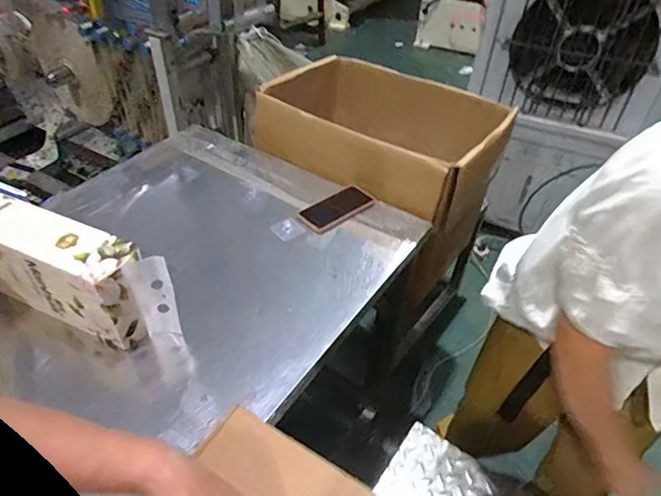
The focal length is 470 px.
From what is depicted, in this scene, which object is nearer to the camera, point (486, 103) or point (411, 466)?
point (411, 466)

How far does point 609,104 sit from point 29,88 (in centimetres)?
258.3

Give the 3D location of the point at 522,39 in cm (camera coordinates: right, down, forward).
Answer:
(67.3, -73.1, 168.5)

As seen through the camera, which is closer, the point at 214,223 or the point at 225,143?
the point at 214,223

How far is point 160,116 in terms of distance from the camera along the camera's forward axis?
6.029 ft

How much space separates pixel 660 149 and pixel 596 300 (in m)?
0.173

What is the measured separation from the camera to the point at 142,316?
721 millimetres

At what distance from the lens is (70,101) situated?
2175mm

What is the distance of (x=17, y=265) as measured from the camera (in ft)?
2.353

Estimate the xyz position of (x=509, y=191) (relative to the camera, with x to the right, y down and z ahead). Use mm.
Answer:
(711, -224, 1912)

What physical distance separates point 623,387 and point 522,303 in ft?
0.588

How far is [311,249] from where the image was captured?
923mm

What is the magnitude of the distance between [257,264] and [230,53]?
3.521 feet

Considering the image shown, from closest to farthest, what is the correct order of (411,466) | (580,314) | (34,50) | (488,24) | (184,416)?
1. (580,314)
2. (184,416)
3. (411,466)
4. (488,24)
5. (34,50)

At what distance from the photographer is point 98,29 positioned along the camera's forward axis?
1707 millimetres

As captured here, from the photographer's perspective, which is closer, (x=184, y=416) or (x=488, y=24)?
(x=184, y=416)

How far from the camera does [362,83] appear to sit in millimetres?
1303

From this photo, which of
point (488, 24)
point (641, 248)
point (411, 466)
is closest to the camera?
point (641, 248)

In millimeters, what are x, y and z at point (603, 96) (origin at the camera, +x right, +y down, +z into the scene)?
(938, -521, 1666)

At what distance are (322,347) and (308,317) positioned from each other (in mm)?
67

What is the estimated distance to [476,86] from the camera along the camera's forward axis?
72.15 inches

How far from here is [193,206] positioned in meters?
1.004

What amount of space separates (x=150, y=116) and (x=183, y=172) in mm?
908
